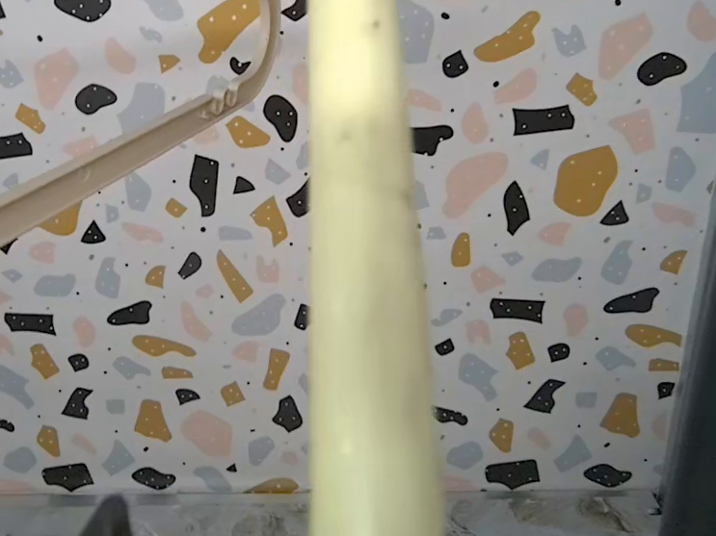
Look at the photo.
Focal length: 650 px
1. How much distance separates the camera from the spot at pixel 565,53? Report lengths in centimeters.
about 57.3 centimeters
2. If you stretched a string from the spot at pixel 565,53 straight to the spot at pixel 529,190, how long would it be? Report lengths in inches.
about 4.8 inches
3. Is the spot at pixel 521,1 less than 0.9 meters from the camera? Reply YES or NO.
YES
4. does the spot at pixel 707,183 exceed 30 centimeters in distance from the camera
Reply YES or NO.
YES
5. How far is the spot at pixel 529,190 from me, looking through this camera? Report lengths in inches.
about 24.8 inches
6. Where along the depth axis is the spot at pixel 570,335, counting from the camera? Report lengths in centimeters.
about 70.8 centimeters
